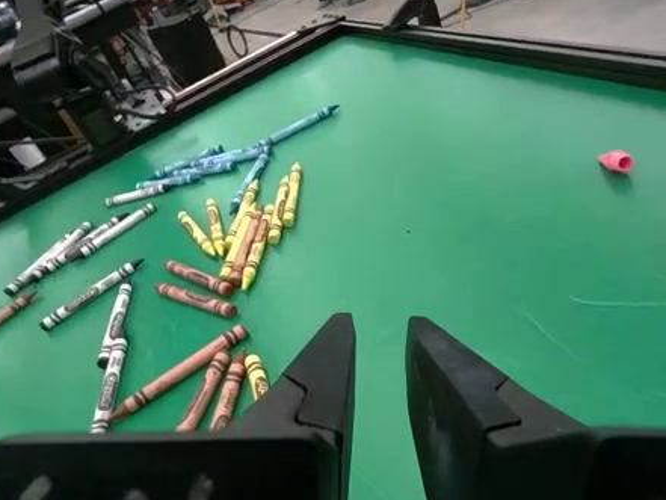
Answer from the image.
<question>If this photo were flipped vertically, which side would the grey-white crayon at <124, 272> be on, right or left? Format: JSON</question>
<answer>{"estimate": "left"}</answer>
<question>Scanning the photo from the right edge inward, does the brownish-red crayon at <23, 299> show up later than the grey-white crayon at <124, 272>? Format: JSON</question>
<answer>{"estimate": "yes"}</answer>
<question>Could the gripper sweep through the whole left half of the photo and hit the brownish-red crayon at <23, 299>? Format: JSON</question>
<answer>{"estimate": "yes"}</answer>
